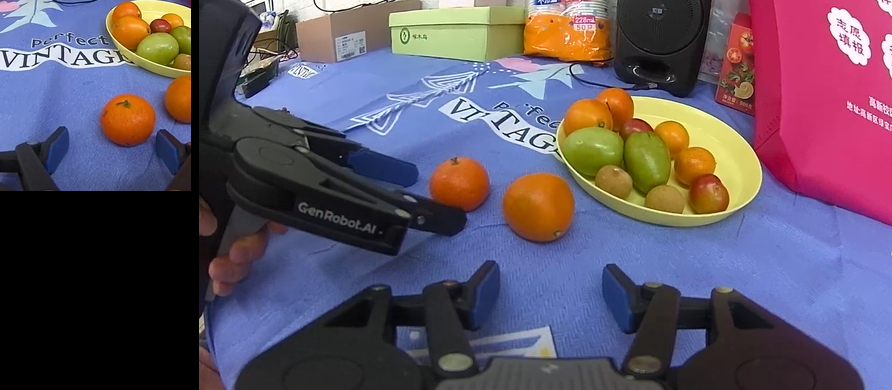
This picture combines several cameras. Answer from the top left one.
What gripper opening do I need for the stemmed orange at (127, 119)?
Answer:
roughly 41 mm
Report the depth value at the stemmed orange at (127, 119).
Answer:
roughly 149 mm
